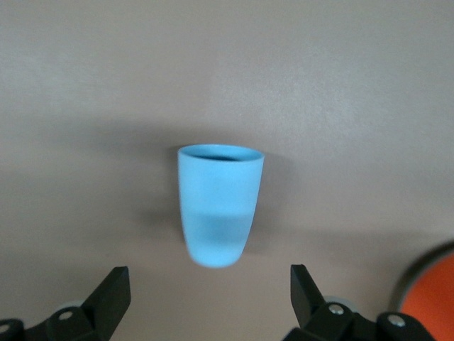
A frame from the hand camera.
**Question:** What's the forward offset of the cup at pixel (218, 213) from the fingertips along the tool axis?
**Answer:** 7.7 centimetres

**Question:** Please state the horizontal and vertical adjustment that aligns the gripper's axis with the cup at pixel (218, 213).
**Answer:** 0.3 centimetres to the right, 1.5 centimetres up

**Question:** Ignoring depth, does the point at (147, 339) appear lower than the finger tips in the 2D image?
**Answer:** yes

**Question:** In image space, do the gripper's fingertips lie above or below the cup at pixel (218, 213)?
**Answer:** below

